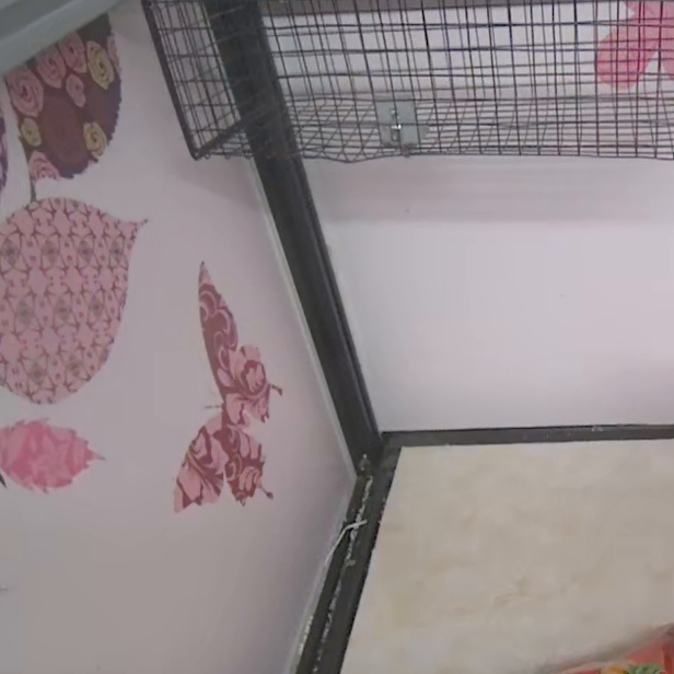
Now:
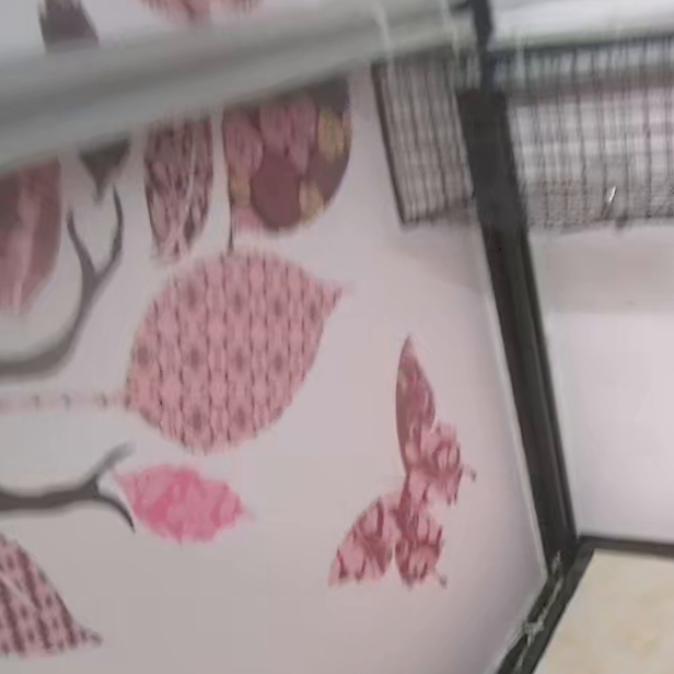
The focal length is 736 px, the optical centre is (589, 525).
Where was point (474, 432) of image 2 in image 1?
[274, 349]
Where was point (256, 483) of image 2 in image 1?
[98, 426]
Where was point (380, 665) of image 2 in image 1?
[231, 579]
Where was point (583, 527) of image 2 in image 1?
[385, 426]
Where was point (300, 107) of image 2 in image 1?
[70, 45]
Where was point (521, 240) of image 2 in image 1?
[292, 153]
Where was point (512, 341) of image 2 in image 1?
[295, 255]
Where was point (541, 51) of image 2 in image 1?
out of view
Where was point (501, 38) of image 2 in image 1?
out of view
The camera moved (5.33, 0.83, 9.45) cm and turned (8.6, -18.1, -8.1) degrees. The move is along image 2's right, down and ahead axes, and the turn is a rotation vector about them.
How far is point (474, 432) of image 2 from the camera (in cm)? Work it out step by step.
In image 1: (274, 349)
Lens distortion: small, but non-square pixels can throw off triangulation
Depth by eye: about 63.8 cm
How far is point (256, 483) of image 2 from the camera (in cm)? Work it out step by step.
In image 1: (98, 426)
Lens distortion: small
Without the rotation = (98, 426) rotated by (-8.6, 18.1, 8.1) degrees = (395, 500)
Disparity in x = 395 - 256 = 139 px
Pixels from centre = 395 - 589 = -194 px
Depth = (focal length * move right - pixels from centre * move ahead) / disparity = (736 * 5.33 - (-194) * 9.45) / 139 = (3922.88 - (-1833.3)) / 139 = 5756.18 / 139 = 41.4 cm
